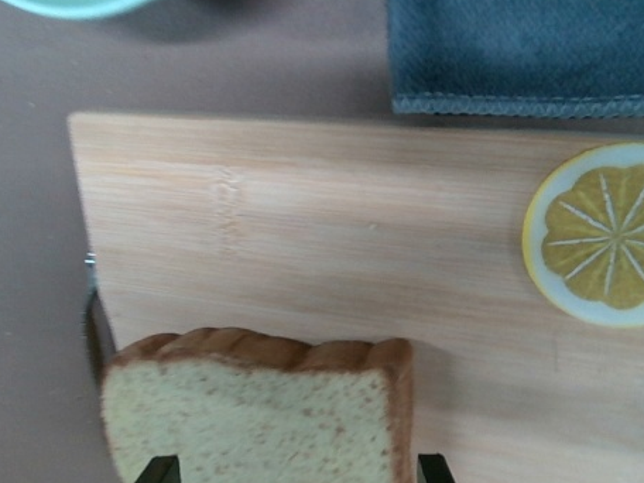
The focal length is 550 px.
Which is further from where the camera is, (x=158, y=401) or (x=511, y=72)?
(x=158, y=401)

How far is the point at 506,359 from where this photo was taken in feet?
0.631

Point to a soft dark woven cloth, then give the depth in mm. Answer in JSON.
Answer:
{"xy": [572, 19], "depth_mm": 159}

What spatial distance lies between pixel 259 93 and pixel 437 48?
0.066 m

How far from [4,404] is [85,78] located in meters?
0.203

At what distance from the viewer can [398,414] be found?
200 mm

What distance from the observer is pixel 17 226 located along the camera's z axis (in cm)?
26.3

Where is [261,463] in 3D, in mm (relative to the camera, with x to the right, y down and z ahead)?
(-26, 95, 229)

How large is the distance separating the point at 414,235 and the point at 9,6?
0.185 meters

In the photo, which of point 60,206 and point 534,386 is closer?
point 534,386

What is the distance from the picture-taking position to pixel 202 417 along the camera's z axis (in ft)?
0.753

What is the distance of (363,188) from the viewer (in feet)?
0.623

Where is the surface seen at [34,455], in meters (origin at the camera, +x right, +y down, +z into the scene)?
(-0.171, 0.128, 0.320)

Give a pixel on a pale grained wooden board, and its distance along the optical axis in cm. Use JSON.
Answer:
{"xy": [346, 245], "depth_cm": 19.9}

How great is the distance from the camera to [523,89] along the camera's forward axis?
168 millimetres

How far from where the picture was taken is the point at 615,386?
182 millimetres

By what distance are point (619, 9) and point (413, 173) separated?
0.242 feet

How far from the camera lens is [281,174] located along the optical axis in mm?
198
